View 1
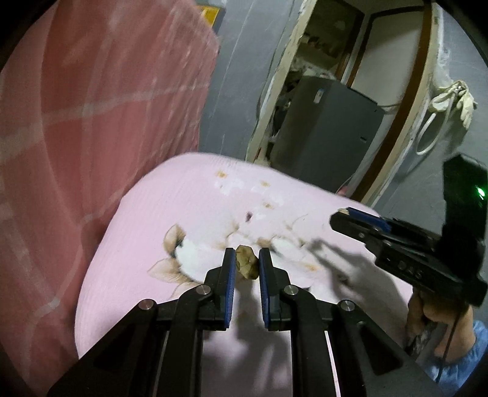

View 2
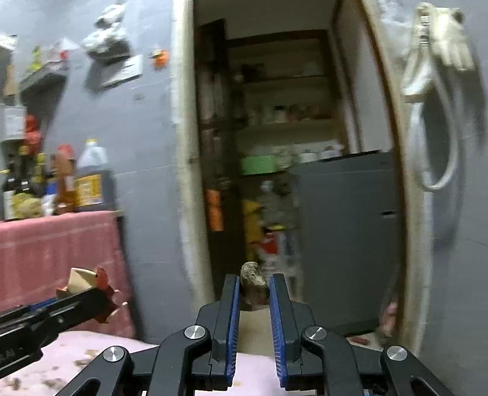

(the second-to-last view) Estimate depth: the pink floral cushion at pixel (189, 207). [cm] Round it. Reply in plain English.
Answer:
Along the camera's viewing axis, the pink floral cushion at pixel (189, 207) is 19 cm out.
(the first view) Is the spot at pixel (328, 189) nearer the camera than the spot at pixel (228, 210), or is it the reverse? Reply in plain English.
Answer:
Comparing the spot at pixel (328, 189) and the spot at pixel (228, 210), the smaller distance from the camera belongs to the spot at pixel (228, 210).
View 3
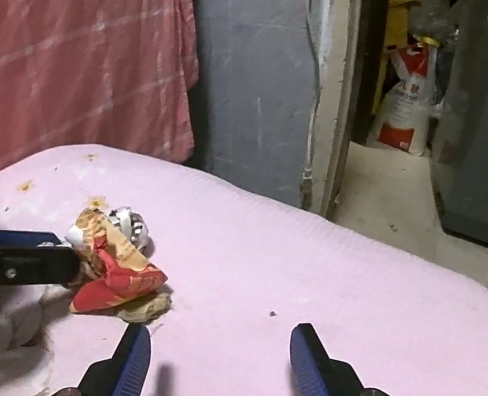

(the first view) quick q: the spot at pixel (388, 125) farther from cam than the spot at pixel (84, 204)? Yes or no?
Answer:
Yes.
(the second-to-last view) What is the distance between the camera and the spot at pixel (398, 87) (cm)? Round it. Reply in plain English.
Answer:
The spot at pixel (398, 87) sits 69 cm from the camera.
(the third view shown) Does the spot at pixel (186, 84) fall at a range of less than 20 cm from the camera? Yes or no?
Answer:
No.
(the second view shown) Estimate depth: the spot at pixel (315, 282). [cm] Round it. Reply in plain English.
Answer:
The range from the camera to the spot at pixel (315, 282) is 109 cm.
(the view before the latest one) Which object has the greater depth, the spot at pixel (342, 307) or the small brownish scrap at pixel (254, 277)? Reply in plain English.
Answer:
Between the small brownish scrap at pixel (254, 277) and the spot at pixel (342, 307), the one that lies farther from the camera is the spot at pixel (342, 307).
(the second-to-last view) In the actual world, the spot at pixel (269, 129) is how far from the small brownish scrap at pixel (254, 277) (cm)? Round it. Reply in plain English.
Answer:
The distance of the spot at pixel (269, 129) from the small brownish scrap at pixel (254, 277) is about 201 cm.
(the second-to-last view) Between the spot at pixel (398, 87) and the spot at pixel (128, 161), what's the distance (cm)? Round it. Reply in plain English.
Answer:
Between the spot at pixel (398, 87) and the spot at pixel (128, 161), the distance is 91 cm.
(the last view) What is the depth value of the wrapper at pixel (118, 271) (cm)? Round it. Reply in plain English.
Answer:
The distance between the lens and the wrapper at pixel (118, 271) is 15 cm.
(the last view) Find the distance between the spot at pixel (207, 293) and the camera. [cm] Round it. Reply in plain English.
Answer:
The distance from the camera to the spot at pixel (207, 293) is 17 cm.
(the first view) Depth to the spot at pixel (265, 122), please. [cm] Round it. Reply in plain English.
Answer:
Seen from the camera, the spot at pixel (265, 122) lies at a depth of 64 cm.
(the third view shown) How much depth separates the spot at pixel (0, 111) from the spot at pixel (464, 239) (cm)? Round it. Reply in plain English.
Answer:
Measured from the camera, the spot at pixel (464, 239) sits behind the spot at pixel (0, 111) by 67 cm.
